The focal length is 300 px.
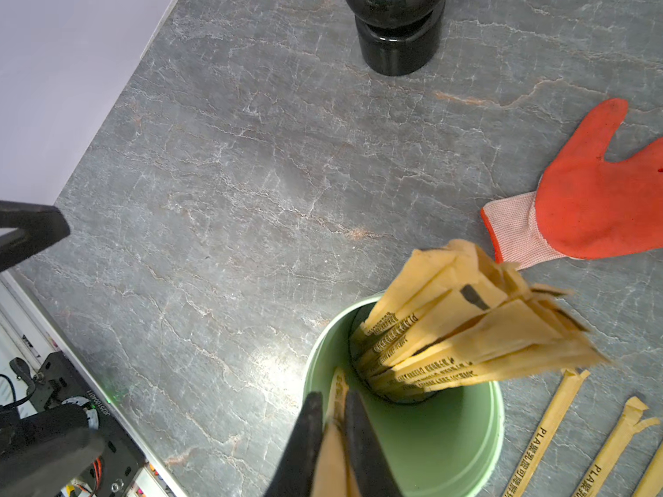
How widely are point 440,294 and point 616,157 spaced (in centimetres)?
29.6

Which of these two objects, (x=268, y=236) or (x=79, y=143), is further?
(x=79, y=143)

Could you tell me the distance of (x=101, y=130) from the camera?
1.433ft

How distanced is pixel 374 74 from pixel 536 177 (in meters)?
0.20

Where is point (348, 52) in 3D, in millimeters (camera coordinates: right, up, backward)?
(20, 220, -353)

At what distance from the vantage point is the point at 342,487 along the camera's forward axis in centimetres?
6.4

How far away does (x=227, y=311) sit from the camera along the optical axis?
35.5cm

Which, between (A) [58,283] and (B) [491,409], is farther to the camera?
(A) [58,283]

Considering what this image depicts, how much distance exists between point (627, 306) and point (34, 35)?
69.4 centimetres

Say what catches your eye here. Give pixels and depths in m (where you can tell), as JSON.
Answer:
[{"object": "straws", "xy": [330, 465], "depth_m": 0.068}, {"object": "storage container", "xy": [444, 447]}]

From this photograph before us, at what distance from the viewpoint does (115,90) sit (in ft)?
1.45

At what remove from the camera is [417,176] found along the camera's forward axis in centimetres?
31.8

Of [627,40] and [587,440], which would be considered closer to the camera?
[587,440]

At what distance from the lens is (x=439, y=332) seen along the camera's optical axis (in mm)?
130

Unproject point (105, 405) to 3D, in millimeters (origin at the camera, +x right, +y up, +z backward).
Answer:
(-291, -188, -383)

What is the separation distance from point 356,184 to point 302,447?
0.28 m

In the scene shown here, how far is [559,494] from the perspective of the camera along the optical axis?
262mm

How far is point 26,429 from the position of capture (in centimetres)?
31.7
